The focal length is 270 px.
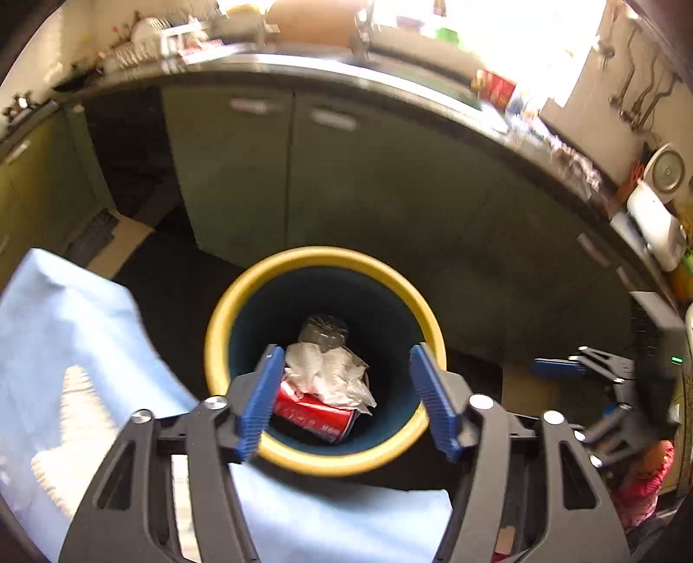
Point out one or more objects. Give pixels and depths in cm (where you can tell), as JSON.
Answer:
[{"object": "clear bottle", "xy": [324, 331]}, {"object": "white tissue wad", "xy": [329, 376], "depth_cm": 29.5}, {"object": "red can", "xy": [313, 414], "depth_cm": 27.1}, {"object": "yellow-rimmed bin", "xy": [225, 312], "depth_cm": 23.8}]

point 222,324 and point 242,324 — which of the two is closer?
point 222,324

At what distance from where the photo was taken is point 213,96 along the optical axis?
420mm

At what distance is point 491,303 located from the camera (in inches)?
25.99

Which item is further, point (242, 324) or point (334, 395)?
point (334, 395)

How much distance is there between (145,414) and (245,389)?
3.8 cm

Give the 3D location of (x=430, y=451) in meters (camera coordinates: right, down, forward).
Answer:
(0.291, 0.552, 0.739)

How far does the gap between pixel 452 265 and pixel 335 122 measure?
0.42 m

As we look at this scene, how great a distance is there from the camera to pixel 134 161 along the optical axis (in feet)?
2.11

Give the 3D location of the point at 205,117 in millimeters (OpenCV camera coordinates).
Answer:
(-322, -394, 469)

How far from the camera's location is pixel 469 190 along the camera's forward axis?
440 millimetres

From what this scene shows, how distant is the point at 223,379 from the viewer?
20.5 centimetres

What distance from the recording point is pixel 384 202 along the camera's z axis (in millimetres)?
537

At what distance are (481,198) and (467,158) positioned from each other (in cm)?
8.9

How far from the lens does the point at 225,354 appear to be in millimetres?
221

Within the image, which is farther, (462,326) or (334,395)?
(462,326)

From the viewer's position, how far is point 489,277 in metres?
0.59

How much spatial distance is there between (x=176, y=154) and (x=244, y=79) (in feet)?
1.14
